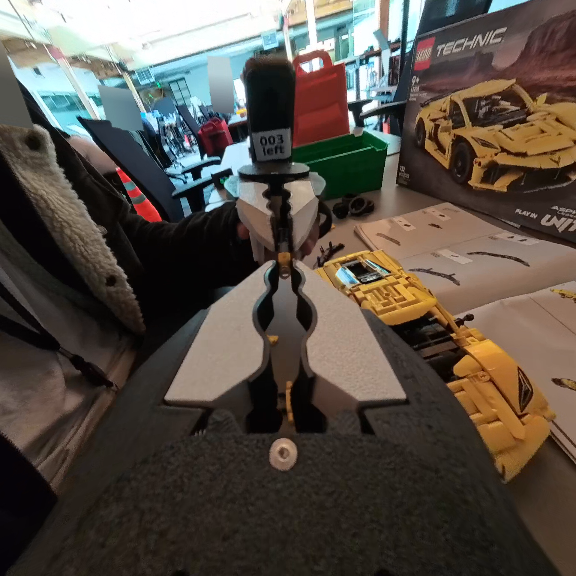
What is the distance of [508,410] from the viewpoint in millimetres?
174

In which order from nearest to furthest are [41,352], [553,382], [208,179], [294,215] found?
[294,215] < [553,382] < [41,352] < [208,179]

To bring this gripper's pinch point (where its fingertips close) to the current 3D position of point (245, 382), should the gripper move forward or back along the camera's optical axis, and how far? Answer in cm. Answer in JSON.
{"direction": "back", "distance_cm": 8.4}

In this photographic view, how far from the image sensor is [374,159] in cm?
55.9

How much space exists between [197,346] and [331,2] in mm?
7175

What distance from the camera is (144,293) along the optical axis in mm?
373

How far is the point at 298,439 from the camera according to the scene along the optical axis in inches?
2.04

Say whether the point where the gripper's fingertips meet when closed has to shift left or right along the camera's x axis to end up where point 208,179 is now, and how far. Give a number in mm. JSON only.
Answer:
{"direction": "left", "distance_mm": 324}

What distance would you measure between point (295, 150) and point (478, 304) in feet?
2.116

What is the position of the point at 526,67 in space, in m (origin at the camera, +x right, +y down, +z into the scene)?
(0.314, -0.290, 0.318)

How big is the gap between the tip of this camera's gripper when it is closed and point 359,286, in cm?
13.7

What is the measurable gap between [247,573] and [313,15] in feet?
23.054

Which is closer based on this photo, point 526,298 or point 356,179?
point 526,298

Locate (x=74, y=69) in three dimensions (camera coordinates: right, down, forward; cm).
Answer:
(-403.6, -414.4, 457.6)

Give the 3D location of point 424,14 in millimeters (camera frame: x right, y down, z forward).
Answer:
(597, -1197, 1058)

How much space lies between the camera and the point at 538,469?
0.572 ft

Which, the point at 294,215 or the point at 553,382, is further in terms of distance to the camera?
the point at 553,382

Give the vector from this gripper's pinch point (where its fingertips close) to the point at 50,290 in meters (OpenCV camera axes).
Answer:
(-0.260, 0.018, 0.113)

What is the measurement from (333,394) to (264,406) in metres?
0.212

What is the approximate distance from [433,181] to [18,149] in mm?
632

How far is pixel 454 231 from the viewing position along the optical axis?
40.5cm

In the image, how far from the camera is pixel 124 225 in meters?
0.375

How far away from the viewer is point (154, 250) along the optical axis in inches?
14.81

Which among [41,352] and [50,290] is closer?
[41,352]

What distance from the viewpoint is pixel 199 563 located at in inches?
1.46

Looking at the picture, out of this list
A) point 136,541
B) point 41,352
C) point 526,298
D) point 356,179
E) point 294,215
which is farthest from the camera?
point 356,179

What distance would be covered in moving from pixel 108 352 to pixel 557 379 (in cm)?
46.8
